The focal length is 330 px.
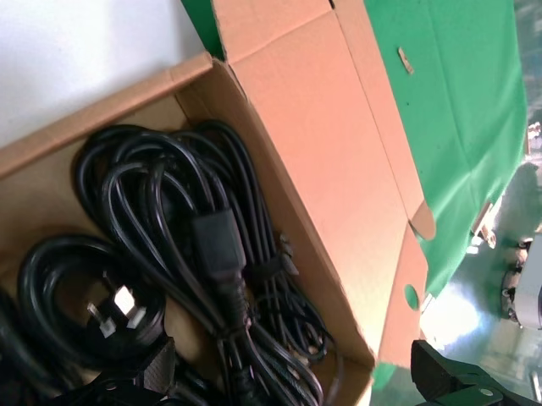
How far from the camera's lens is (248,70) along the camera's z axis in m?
0.176

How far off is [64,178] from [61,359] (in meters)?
0.085

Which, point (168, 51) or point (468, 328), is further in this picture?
point (468, 328)

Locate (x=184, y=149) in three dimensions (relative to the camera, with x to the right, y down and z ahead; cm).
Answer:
(-4.4, -2.8, 16.5)

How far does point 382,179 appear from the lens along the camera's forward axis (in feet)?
1.060

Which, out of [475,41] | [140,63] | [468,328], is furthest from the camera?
[468,328]

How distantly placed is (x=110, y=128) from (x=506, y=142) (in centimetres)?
62.6

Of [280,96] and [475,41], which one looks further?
[475,41]

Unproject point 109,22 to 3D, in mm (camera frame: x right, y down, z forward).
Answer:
(-87, -98, 175)

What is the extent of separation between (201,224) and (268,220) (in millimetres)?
58

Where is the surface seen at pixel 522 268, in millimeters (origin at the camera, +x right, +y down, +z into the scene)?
(2037, 518, 2672)

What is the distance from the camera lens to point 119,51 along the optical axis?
0.589 ft

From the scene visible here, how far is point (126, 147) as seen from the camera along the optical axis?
0.156 meters

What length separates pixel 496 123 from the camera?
530mm

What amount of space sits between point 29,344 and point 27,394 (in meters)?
0.022

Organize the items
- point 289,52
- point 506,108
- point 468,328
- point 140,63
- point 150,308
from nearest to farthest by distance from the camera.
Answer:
point 150,308
point 140,63
point 289,52
point 506,108
point 468,328

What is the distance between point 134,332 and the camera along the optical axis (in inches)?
5.93

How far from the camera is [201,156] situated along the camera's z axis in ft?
0.620

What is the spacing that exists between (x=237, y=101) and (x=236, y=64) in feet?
0.060

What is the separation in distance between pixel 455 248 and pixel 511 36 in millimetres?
378

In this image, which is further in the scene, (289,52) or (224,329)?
(289,52)

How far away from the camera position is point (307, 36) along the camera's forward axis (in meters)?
0.237

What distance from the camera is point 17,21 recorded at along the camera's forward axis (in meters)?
0.152
